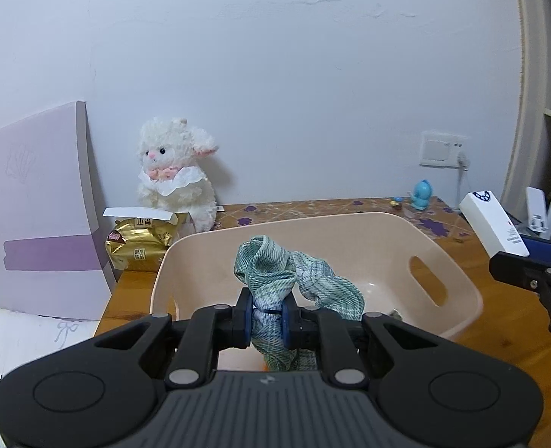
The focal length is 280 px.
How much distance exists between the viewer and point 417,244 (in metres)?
0.317

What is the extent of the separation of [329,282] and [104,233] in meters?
0.612

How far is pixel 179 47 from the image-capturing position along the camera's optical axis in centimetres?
46.2

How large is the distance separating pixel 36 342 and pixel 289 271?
2.680 feet

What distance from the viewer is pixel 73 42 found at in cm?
40.3

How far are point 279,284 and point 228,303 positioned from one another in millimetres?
252

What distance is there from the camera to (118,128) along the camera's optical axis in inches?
20.61

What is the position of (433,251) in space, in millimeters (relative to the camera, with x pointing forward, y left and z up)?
(289, -182, -31)

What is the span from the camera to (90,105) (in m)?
0.485

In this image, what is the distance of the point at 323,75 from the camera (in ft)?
1.718

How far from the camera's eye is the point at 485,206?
0.161m

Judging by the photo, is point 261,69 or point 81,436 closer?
point 81,436

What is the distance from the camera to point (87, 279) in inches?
22.20

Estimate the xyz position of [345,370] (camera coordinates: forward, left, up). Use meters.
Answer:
(0.062, -0.018, -0.036)

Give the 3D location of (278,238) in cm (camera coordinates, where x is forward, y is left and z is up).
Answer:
(34.4, -0.3, -1.7)

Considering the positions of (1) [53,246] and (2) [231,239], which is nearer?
(2) [231,239]

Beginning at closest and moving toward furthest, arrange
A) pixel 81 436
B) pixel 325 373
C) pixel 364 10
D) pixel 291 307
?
pixel 81 436 → pixel 325 373 → pixel 291 307 → pixel 364 10

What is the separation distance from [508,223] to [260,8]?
54.9cm

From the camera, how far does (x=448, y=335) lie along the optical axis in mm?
181

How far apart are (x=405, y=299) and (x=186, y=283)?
28.0 cm

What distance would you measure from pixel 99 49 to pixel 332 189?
62.6 centimetres

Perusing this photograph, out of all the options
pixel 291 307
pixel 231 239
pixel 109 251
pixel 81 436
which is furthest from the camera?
pixel 109 251

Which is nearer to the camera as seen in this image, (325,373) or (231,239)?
(325,373)
